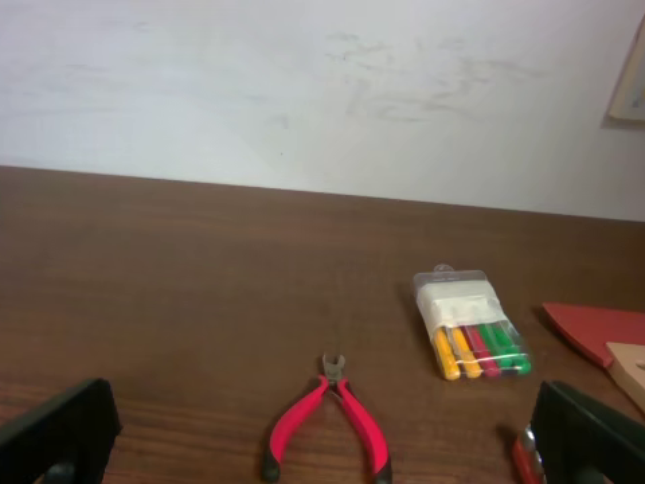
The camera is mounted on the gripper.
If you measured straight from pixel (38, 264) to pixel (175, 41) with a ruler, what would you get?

0.317 m or so.

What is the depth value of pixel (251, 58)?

About 0.555 m from the camera.

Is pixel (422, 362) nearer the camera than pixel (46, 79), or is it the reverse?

Pixel (422, 362), I think.

